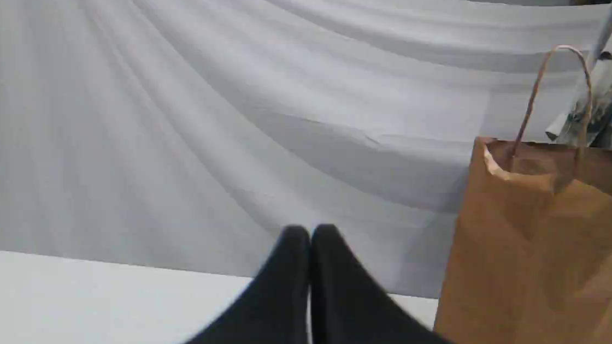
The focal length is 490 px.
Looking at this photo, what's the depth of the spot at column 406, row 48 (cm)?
118 cm
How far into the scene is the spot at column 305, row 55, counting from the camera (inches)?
46 in
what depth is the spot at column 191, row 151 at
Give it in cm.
121 cm
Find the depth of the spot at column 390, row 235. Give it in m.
1.37 m
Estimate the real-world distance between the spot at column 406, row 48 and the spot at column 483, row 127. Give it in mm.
279 mm
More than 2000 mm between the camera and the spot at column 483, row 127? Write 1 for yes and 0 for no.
0
